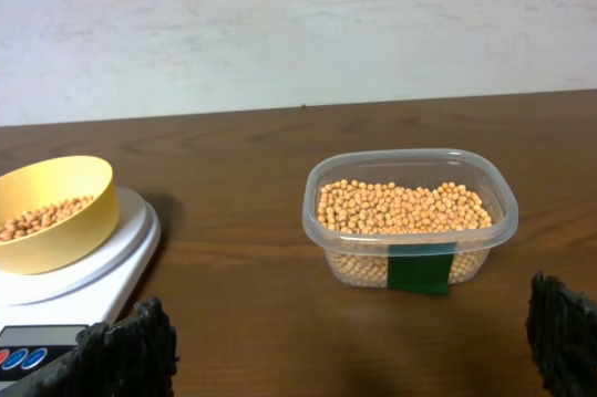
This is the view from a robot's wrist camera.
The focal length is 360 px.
- Please say if the pale yellow bowl located at <59, 179> is on the left or right of the tool.
- left
- In this picture, how far from the camera is the pale yellow bowl located at <59, 179>?
- 33.8 cm
- Side of the scale located at <44, 306> with respect to the end effector: left or right?
- left
- Still short of the scale located at <44, 306> after the jaws advance 5.8 cm straight ahead?
- yes
